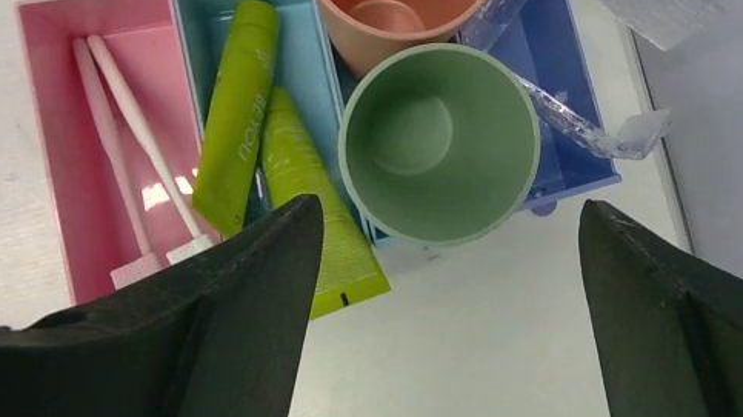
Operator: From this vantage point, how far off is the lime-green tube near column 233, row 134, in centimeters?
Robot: 31.4
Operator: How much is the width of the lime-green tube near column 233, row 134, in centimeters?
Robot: 2.8
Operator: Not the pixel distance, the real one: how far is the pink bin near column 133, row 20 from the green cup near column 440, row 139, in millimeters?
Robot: 197
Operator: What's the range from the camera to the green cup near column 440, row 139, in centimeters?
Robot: 38.4
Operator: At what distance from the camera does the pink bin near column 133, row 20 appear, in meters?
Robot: 0.358
